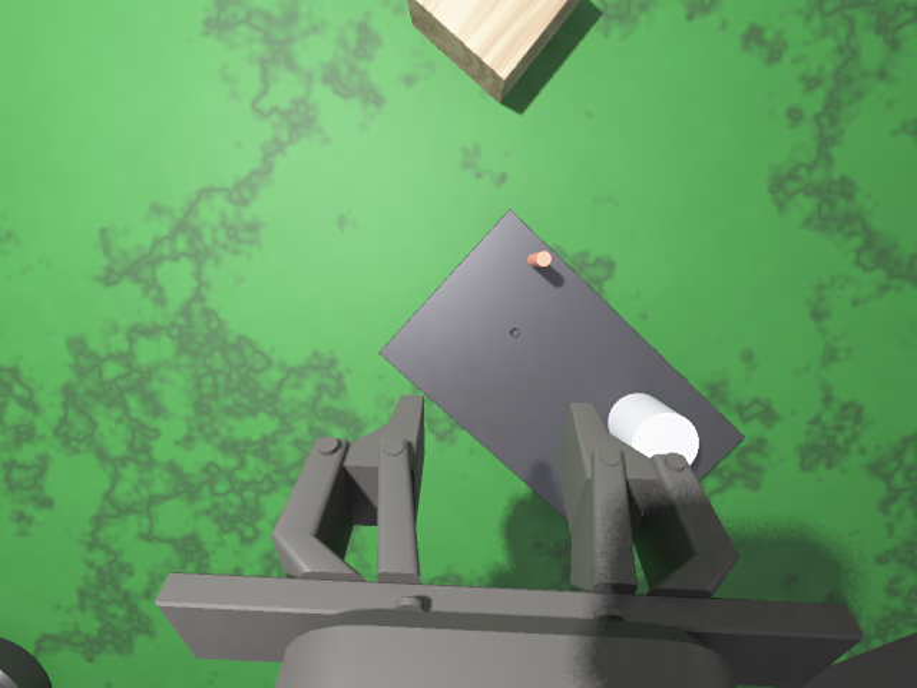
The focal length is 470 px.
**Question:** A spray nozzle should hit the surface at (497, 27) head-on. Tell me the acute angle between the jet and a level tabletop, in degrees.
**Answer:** roughly 90 degrees

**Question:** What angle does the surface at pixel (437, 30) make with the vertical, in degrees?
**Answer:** roughly 1 degree

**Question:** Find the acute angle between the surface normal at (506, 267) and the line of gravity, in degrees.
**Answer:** roughly 0 degrees

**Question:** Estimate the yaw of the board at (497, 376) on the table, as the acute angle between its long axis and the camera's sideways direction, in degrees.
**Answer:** roughly 43 degrees

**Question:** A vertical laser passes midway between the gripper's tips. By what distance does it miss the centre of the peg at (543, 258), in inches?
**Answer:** roughly 2.3 inches

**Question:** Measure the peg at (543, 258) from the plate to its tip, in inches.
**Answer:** roughly 1.3 inches

